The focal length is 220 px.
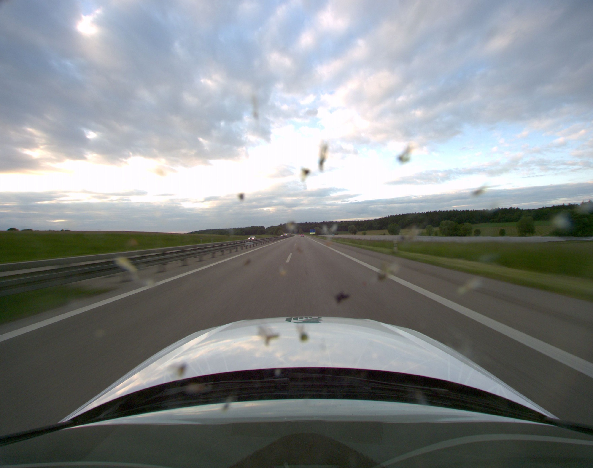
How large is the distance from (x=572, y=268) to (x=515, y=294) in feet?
11.8

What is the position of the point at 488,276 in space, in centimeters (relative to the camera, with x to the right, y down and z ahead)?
(630, 145, 745)

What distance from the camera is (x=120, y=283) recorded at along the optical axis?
791 cm

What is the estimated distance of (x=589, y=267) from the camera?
6.50 meters

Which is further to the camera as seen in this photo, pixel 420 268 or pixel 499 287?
pixel 420 268

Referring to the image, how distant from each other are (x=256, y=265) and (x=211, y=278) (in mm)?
3534

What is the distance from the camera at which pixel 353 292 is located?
5.79 meters

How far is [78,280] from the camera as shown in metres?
5.95

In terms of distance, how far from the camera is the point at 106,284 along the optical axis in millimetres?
8054

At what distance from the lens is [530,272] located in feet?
23.8

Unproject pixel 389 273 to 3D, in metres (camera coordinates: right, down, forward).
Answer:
(3.36, 1.53, 8.41)

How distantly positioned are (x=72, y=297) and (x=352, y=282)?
302 inches

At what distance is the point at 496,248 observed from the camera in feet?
31.9

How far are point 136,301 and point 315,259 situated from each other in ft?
30.4

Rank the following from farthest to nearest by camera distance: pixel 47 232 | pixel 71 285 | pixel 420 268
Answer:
pixel 47 232 > pixel 420 268 > pixel 71 285

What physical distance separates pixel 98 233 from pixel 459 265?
164 feet

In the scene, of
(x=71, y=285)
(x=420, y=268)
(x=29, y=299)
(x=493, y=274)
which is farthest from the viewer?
(x=420, y=268)

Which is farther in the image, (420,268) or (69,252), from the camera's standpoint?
(69,252)

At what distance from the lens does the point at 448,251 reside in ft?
42.2

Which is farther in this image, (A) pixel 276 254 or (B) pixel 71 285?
(A) pixel 276 254

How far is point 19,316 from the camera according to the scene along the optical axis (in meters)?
4.48

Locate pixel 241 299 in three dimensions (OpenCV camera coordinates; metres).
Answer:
(-1.42, 1.61, 5.38)

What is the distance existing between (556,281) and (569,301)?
78.5 inches
